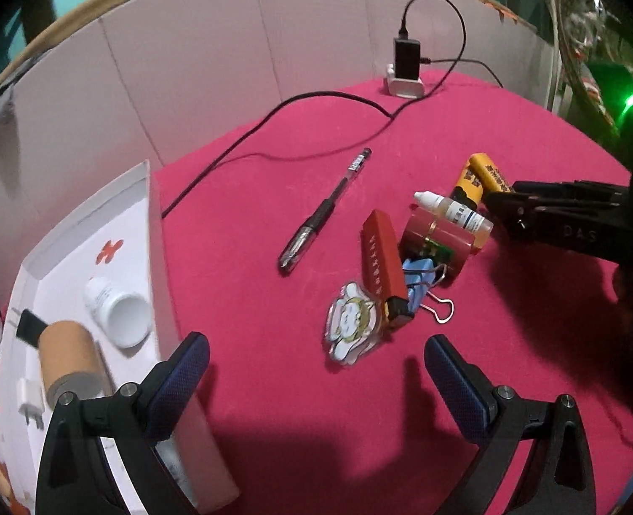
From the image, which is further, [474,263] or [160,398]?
[474,263]

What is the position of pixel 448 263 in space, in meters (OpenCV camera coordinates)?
(0.075, 0.003, 0.133)

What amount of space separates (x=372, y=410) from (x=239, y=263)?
12.6 centimetres

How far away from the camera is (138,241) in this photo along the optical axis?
20.1 cm

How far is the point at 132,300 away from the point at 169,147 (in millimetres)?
251

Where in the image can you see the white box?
(151,209)

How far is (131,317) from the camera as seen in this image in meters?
0.12

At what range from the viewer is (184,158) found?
29.7 cm

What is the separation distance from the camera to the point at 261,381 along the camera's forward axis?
4.93 inches

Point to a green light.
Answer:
(631, 101)

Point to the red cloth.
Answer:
[404,117]

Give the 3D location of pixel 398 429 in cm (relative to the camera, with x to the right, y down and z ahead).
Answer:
(4.0, 8.3, 10.1)

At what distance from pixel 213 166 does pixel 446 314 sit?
0.860 ft

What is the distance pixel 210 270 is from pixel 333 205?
0.332 feet

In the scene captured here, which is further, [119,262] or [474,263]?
[119,262]

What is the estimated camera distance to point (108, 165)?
240mm

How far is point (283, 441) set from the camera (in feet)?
0.34

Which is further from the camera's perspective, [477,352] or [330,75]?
[330,75]

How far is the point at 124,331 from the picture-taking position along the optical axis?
0.12m

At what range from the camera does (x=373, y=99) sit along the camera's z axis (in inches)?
12.89
